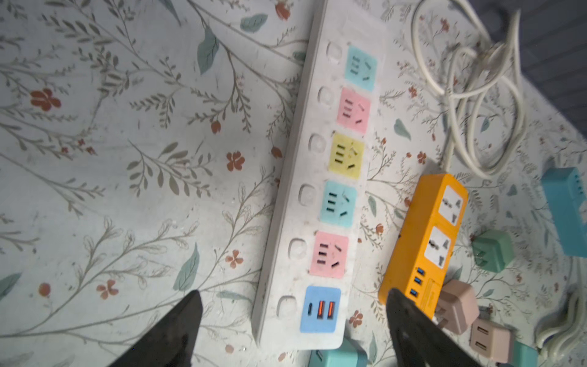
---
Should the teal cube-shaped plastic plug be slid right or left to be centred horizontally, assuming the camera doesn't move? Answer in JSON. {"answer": "left"}
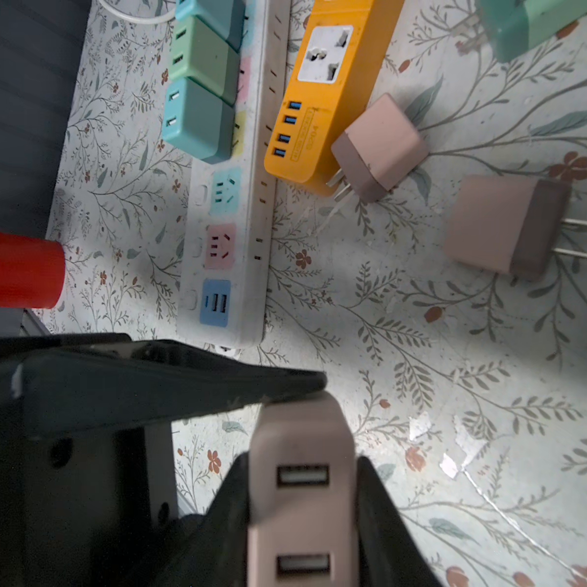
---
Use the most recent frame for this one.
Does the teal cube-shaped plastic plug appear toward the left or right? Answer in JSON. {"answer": "left"}
